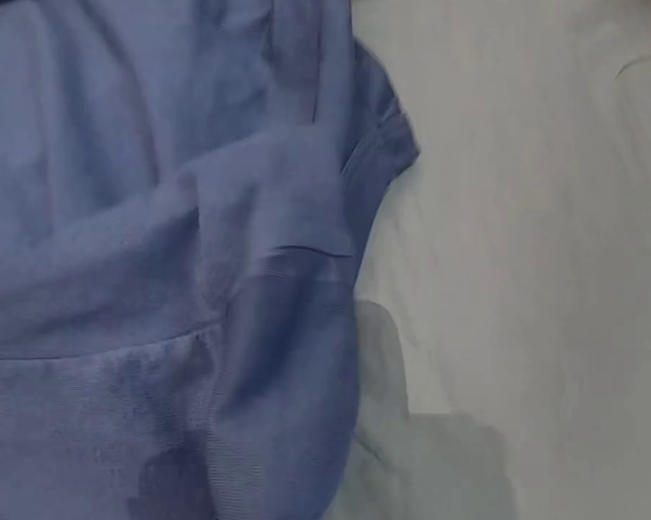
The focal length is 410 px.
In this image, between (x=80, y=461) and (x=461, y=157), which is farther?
(x=461, y=157)

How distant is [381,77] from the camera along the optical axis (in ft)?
0.596

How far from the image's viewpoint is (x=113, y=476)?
0.342ft

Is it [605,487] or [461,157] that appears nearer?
[605,487]

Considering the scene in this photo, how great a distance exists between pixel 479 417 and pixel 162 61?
0.187 meters

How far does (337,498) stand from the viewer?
0.111 metres

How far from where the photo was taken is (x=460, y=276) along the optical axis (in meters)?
0.148

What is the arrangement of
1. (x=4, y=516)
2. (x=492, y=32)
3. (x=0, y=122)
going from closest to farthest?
(x=4, y=516), (x=0, y=122), (x=492, y=32)

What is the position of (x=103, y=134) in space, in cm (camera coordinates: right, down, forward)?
(-8.8, -5.6, 15.0)

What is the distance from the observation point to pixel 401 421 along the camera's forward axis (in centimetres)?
12.3

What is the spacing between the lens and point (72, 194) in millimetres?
137

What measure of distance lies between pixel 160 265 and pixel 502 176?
143mm

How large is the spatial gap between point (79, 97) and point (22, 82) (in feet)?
0.154

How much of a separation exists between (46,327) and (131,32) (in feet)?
0.468

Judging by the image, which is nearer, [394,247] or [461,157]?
[394,247]

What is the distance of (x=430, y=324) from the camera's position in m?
0.139

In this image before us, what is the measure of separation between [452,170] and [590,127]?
109 mm

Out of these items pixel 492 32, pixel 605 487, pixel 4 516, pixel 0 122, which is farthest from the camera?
pixel 492 32

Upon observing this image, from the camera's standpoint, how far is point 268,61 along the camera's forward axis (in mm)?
169

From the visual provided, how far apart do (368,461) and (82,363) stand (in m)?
0.099

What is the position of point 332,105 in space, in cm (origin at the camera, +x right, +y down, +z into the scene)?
(0.4, -6.0, 15.4)

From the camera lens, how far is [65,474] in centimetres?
10.1

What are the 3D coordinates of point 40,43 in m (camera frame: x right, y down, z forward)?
(-0.144, -0.128, 0.169)
